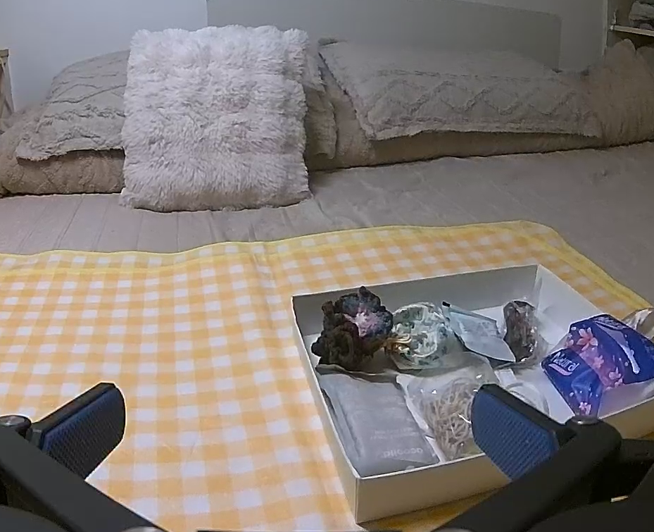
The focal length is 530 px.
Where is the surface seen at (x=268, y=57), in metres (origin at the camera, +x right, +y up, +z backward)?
(-0.110, 0.402, -0.953)

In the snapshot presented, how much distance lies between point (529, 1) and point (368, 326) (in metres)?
1.513

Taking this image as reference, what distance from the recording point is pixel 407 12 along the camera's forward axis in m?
1.426

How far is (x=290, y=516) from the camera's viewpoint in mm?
355

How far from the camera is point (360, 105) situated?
1.174 m

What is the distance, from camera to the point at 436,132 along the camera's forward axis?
3.888ft

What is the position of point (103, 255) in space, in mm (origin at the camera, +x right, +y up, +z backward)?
(-339, 16, -749)

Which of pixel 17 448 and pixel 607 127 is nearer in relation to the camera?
pixel 17 448

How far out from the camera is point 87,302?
2.069 ft

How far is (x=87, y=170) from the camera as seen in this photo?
994mm

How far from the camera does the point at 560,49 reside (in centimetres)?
160.3

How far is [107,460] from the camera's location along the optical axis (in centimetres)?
38.8

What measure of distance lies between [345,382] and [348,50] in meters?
1.094

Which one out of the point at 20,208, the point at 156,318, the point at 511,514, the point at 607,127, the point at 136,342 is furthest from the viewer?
the point at 607,127

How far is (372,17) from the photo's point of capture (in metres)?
1.408

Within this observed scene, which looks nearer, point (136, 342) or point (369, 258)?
point (136, 342)

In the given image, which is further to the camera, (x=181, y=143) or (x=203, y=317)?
(x=181, y=143)

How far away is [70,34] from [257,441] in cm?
126.0

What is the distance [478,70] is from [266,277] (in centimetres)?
93.3

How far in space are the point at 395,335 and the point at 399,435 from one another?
0.136 meters

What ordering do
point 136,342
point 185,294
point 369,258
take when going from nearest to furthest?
point 136,342 < point 185,294 < point 369,258

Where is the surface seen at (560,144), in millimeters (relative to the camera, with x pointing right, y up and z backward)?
(630, 323, -1285)

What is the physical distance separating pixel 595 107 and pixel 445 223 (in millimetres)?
818
